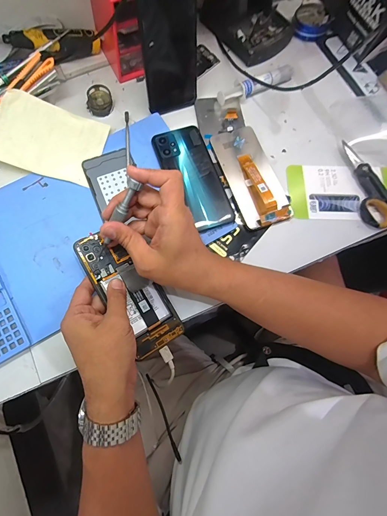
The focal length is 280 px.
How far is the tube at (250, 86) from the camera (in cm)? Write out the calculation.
Opposite edges: (217, 101), (293, 70)
Actual size ≈ 13.1 cm
Apparent size = √((293 − 217)² + (101 − 70)²) = 82 px
Distance from the camera = focal length × actual size ÷ apparent size = 280 × 13.1 ÷ 82 = 44.7 cm
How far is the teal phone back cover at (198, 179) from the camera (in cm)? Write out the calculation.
Opposite edges: (172, 130), (214, 228)
Actual size ≈ 15.3 cm
Apparent size = √((214 − 172)² + (228 − 130)²) = 107 px
Distance from the camera = focal length × actual size ÷ apparent size = 280 × 15.3 ÷ 107 = 40.0 cm
